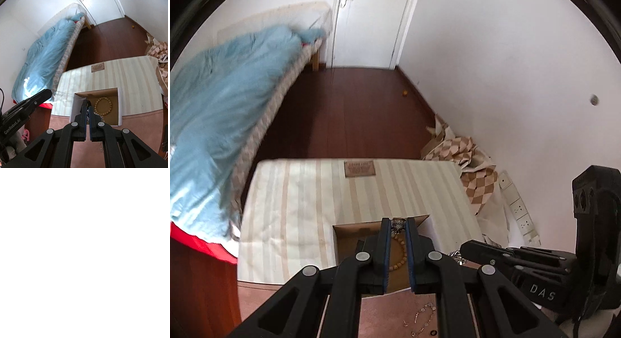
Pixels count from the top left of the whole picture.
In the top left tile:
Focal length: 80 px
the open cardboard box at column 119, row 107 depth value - 0.21 metres
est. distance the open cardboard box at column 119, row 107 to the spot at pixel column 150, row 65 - 0.25 metres
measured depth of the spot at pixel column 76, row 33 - 1.00 metres
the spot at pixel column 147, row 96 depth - 0.22 metres
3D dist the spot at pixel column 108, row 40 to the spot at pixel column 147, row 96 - 1.29 metres
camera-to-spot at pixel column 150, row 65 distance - 0.26 metres
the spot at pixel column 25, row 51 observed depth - 1.74 metres
